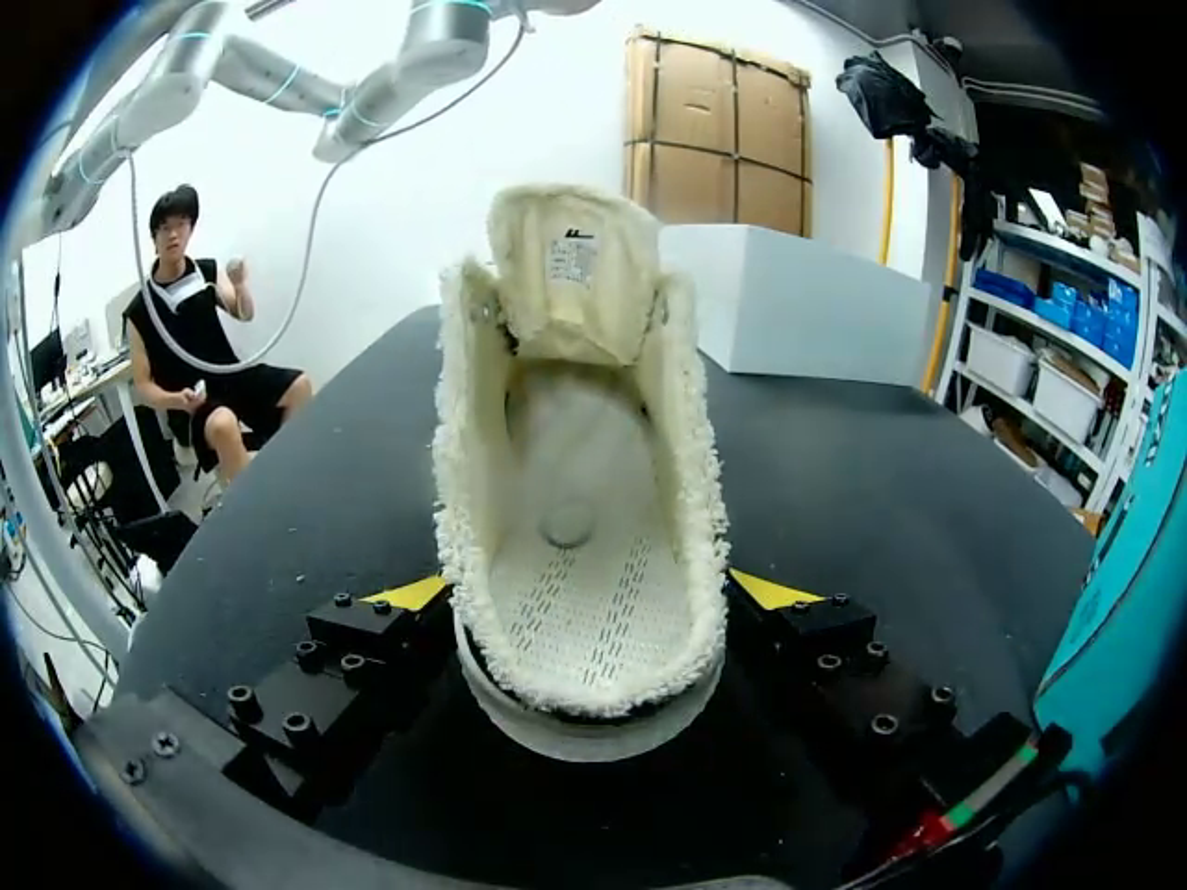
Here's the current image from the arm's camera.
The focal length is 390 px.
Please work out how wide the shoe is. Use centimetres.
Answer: approx. 7.1 cm
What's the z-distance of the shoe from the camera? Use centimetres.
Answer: approx. 8.7 cm
